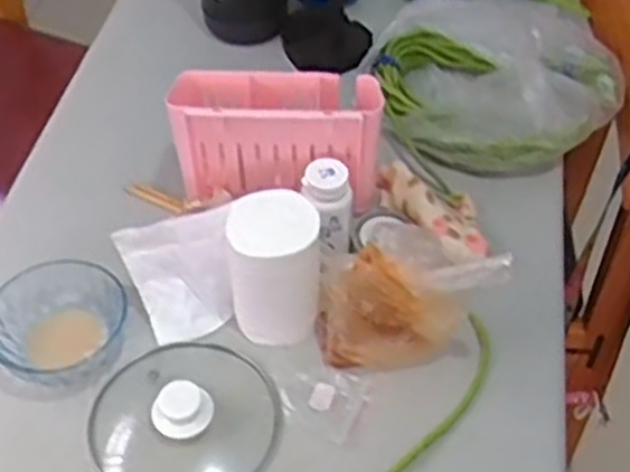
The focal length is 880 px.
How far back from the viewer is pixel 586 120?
101.4 cm

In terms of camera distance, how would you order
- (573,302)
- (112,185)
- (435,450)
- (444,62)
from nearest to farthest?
(435,450) → (112,185) → (444,62) → (573,302)

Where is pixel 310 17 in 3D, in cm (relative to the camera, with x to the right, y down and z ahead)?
(-0.5, -28.4, 115.0)

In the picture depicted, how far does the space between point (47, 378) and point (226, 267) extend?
7.34 inches

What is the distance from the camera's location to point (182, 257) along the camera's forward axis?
0.824 m

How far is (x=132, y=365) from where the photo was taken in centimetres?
82.3

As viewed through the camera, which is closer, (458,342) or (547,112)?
(458,342)

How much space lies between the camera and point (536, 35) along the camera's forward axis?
108.1 centimetres

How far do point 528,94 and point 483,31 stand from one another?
105mm

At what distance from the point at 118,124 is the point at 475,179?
0.421 m

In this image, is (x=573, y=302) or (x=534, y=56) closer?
(x=534, y=56)

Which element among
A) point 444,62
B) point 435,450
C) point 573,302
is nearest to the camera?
point 435,450

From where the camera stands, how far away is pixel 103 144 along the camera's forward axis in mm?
1030

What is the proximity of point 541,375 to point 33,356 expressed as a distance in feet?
1.597

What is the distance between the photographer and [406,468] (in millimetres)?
747

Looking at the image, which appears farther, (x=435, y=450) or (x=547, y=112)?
(x=547, y=112)

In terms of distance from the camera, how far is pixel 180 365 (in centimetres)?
81.7

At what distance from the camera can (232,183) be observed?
3.051 feet

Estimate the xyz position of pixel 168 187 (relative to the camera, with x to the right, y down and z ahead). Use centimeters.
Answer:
(-16.8, -5.6, 102.0)

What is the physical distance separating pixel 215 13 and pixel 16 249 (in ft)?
1.400

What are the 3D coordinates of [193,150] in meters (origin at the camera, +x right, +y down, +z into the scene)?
(-0.120, -0.085, 0.878)

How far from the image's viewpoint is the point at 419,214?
0.912 m

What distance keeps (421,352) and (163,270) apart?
0.831 feet
